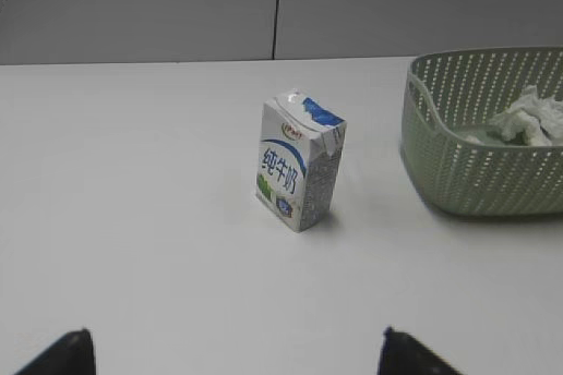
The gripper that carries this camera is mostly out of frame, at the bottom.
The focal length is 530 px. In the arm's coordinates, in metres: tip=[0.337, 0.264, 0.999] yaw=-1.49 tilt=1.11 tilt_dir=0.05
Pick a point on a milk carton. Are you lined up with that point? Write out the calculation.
Milk carton: at (302, 135)
Where the gripper would land if lowered vertically: below the image
Gap right in the image: about 0.066 m
Gap up in the image: about 0.291 m
Image right, in the arm's axes = (cos(yaw), sin(yaw)) = (cos(-1.49), sin(-1.49)) = (0.081, -0.997)
Image up, in the arm's axes = (-sin(yaw), cos(yaw)) = (0.997, 0.081)
Move = gap right * image right + gap up * image up = 0.066 * (0.081, -0.997) + 0.291 * (0.997, 0.081) = (0.295, -0.042) m
Goal = tip + move = (0.337, 0.264) + (0.295, -0.042) = (0.632, 0.222) m
Length of the move = sqrt(0.295^2 + (-0.042)^2) = 0.298 m
Lined up (within 0.02 m)? 0.298 >= 0.02, so no
